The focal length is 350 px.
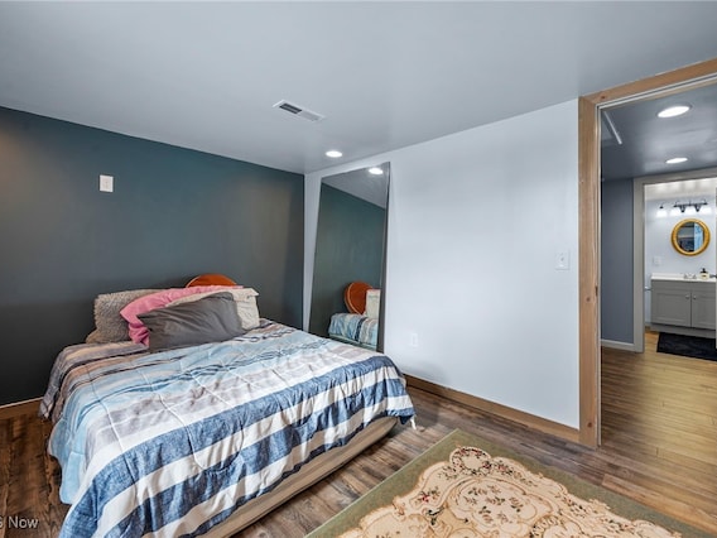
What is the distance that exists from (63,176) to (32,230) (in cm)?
45

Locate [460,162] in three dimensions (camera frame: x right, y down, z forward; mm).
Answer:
(809, -842, 2698)

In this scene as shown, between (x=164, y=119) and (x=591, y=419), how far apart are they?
350 cm

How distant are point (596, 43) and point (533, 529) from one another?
218cm

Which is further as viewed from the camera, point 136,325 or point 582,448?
point 136,325

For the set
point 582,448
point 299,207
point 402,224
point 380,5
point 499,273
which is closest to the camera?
point 380,5

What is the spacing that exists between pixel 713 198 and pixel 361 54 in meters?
6.48

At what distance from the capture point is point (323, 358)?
2055 millimetres

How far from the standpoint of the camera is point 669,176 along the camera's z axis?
12.7ft

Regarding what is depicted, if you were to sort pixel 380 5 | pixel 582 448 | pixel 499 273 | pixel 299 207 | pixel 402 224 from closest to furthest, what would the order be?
pixel 380 5 < pixel 582 448 < pixel 499 273 < pixel 402 224 < pixel 299 207

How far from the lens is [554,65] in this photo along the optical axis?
5.75 ft

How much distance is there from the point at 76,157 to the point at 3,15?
4.55ft

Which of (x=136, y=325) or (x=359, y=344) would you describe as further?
(x=359, y=344)

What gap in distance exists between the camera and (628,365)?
11.9 feet

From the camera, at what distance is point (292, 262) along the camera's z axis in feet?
13.4

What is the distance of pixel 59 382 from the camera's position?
6.67 ft

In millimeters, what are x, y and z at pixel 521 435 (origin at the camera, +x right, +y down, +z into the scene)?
(1064, 1075, 2197)

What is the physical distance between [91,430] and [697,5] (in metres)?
2.83

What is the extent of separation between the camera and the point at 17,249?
251 cm

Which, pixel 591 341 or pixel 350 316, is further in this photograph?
pixel 350 316

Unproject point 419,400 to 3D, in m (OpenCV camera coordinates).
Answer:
(0.50, 1.05, 2.74)

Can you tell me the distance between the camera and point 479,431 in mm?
2249

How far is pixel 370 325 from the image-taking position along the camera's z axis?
10.9 ft
